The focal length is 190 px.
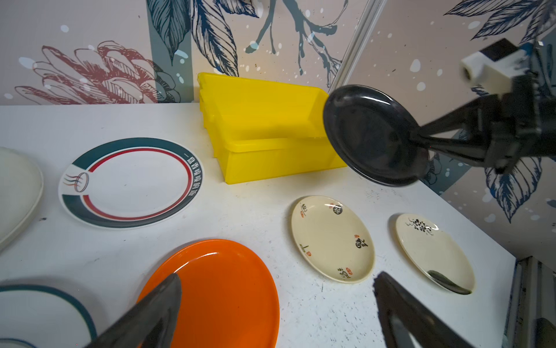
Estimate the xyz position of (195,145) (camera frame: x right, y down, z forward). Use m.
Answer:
(-0.170, -0.048, 0.410)

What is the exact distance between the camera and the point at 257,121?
0.537 meters

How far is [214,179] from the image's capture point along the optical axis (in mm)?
363

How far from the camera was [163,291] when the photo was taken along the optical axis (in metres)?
0.081

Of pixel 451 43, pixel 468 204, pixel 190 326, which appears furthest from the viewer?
pixel 468 204

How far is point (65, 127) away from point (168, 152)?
177 millimetres

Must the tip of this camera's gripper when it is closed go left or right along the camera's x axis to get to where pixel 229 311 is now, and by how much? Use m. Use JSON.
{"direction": "left", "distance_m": 0.054}

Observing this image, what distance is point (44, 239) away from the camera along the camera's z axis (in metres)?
0.226

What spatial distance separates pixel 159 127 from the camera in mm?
415

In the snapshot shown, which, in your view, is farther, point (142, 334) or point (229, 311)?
point (229, 311)

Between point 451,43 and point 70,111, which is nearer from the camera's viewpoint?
point 70,111

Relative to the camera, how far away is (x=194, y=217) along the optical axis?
0.301 m

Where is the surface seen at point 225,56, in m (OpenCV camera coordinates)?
(-0.137, -0.281, 0.519)

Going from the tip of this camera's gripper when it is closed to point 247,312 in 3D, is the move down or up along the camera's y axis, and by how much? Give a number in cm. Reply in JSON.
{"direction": "down", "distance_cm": 10.7}

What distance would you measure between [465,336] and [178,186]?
0.491 meters

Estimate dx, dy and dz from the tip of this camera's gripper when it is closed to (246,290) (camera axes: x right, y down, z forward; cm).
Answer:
(-3.7, 9.1, 15.3)

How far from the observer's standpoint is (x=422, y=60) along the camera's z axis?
1.900 feet

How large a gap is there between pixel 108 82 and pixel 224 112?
241 millimetres

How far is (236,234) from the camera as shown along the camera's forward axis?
0.990 feet

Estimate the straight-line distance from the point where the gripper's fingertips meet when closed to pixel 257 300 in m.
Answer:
0.180

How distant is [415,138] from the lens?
26.9cm

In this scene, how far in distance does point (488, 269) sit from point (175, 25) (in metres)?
0.821

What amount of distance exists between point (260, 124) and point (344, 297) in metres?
0.404

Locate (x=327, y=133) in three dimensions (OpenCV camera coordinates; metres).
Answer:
(0.060, -0.040, 0.233)

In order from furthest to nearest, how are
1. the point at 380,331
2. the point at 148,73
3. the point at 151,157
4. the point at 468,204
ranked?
the point at 468,204, the point at 148,73, the point at 151,157, the point at 380,331

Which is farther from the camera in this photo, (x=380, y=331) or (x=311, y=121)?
(x=311, y=121)

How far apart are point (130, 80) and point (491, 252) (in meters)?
0.898
